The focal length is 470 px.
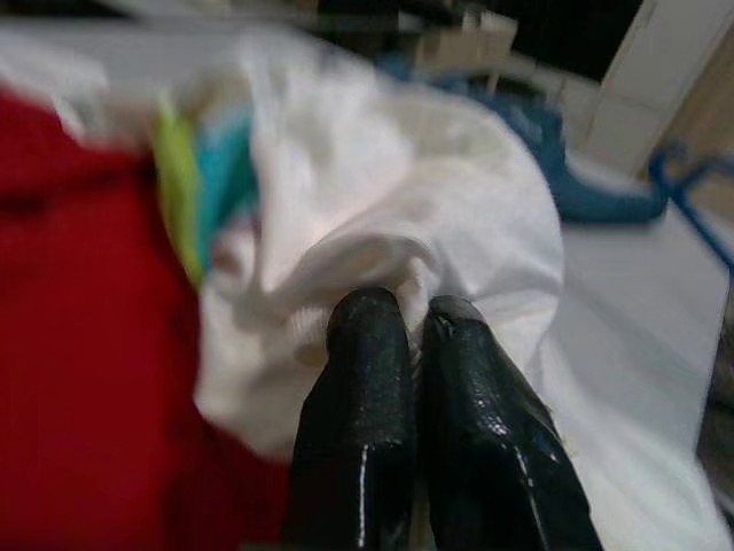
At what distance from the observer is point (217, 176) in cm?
16.1

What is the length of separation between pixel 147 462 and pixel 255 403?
0.05 metres

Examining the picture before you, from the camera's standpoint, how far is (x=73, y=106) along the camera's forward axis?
284mm

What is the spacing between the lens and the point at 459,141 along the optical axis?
0.15 metres

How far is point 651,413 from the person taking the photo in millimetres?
240

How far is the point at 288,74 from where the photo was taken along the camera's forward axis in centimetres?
17.9

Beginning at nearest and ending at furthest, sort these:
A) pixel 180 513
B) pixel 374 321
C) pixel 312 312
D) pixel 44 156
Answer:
1. pixel 374 321
2. pixel 312 312
3. pixel 180 513
4. pixel 44 156

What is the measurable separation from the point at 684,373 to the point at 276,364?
0.27m

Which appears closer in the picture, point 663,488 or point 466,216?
point 466,216

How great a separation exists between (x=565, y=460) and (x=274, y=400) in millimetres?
66

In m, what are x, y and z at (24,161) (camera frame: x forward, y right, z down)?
(0.220, -0.162, -0.055)

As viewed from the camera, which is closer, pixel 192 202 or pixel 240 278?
pixel 240 278

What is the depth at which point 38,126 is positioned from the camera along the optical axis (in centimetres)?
24.3

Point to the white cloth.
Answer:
(379,194)

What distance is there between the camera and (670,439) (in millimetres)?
229

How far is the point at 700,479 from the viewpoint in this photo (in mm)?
208

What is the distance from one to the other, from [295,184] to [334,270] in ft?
0.17

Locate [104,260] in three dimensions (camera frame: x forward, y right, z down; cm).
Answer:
(18.3, -10.3, -0.7)
